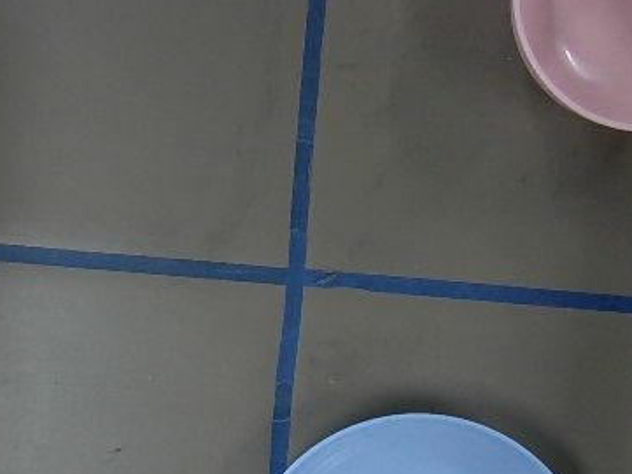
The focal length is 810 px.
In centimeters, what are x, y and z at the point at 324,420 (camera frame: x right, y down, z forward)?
(0.5, 10.8, 47.2)

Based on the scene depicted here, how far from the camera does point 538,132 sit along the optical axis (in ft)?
1.540

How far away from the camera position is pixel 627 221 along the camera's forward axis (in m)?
0.473

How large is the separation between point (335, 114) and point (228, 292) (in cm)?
11.8

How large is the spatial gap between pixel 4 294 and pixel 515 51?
32.1 centimetres

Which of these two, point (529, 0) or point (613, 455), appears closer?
point (529, 0)

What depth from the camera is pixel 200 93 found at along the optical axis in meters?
0.463

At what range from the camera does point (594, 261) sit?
1.552 ft

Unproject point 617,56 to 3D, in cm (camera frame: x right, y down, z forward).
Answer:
(16.6, -9.9, 46.1)

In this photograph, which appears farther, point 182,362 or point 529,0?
point 182,362

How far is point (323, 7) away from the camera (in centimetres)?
46.3

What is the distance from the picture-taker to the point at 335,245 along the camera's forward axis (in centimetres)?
46.8

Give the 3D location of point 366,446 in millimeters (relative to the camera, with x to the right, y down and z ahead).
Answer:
(29, 121, 463)

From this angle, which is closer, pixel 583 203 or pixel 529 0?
pixel 529 0

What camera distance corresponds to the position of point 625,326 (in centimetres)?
47.5

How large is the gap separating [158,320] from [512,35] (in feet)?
0.843

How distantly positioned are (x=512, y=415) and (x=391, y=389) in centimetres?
7.3

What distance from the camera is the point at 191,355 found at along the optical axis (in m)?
0.468

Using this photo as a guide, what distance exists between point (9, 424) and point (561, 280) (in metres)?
0.331

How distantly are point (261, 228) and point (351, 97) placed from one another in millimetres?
89

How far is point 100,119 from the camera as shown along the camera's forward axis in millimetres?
461
